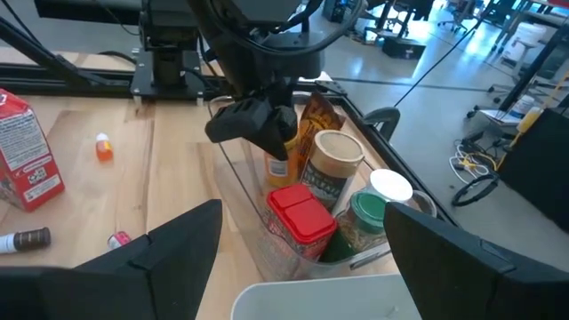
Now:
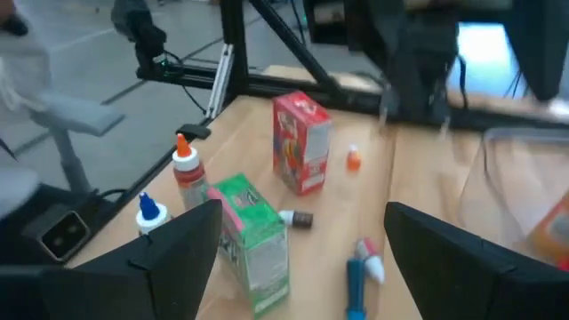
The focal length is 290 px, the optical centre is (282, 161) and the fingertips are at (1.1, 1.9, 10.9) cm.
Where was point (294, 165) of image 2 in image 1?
[3, 175]
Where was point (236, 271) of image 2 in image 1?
out of view
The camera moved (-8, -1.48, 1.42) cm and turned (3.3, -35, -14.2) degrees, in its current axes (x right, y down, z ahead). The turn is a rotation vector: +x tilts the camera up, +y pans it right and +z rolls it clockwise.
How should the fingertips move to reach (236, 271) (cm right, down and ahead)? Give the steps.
Same point in image 1: out of view, so can't triangulate
Estimated depth ≈ 24.9 cm
Right of the camera = (x − centre x) × depth ÷ focal length = (236 − 282) × 24.9 ÷ 290 = -3.9 cm
Down from the camera = (y − centre y) × depth ÷ focal length = (271 − 161) × 24.9 ÷ 290 = 9.4 cm
From the fingertips = (right, down, depth) − fingertips = (-3.9, 9.4, 24.9) − (1.1, 1.9, 10.9) = (-5.0, 7.5, 14.0) cm
Between the fingers? no
